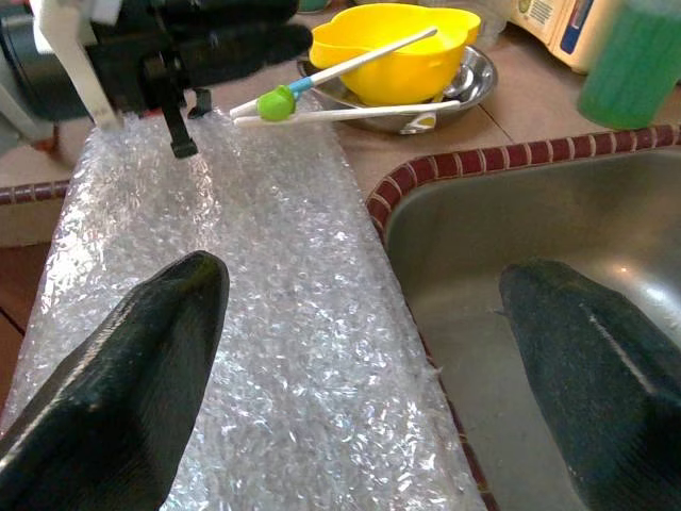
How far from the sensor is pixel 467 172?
31.3 centimetres

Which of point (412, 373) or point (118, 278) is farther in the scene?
point (118, 278)

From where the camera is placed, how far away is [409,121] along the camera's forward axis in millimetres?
311

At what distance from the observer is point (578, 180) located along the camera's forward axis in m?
0.348

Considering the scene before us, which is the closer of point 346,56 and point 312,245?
point 312,245

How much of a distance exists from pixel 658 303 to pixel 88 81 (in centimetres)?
47.6

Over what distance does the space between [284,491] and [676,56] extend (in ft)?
1.197

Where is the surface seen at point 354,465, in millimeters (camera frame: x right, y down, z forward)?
(5, 76, 150)

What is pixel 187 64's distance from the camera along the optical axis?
0.687 feet

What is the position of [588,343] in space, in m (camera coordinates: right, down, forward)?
(0.040, 0.015, 0.069)

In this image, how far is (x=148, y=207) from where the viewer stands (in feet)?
0.831

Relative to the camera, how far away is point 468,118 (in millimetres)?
345

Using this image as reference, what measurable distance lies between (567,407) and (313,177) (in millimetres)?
216

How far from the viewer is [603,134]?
0.337m

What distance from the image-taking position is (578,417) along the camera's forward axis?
2.78 inches

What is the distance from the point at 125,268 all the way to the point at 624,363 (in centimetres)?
22.0

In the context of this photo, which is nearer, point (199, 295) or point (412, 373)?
point (199, 295)

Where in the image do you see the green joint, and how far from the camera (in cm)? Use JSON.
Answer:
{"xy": [277, 103], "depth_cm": 28.7}
